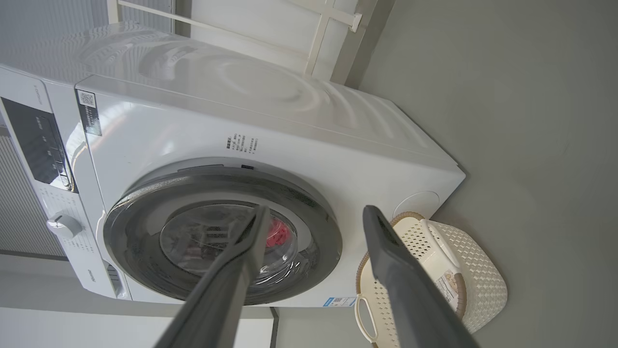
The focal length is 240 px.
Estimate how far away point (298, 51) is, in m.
1.112
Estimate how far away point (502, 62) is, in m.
0.463
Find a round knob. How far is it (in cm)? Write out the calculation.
Location: (62, 226)
Endpoints: (52, 216), (76, 234)
Apparent span = sqrt((76 - 52)^2 + (234 - 216)^2) = 30 px
True span: about 5.4 cm
Distance from the camera = focal length * true span / apparent span = 240 * 5.4 / 30 = 43.2 cm
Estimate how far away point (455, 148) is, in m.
0.545
